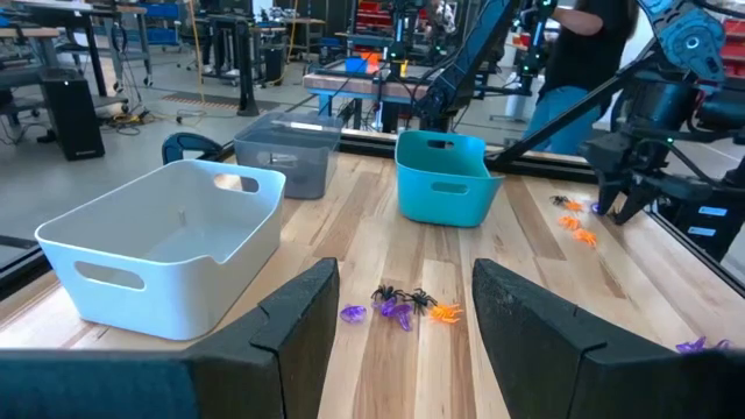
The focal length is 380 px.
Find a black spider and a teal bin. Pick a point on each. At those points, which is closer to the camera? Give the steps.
Black spider: pixel (417, 297), depth ≈ 37.4 cm
Teal bin: pixel (448, 186), depth ≈ 48.5 cm
Depths: 37.4 < 48.5
Closer: black spider
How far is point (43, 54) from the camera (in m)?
3.13
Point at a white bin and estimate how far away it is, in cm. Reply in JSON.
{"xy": [161, 249], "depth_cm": 40.9}
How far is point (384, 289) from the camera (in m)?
0.38
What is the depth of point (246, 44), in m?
4.16
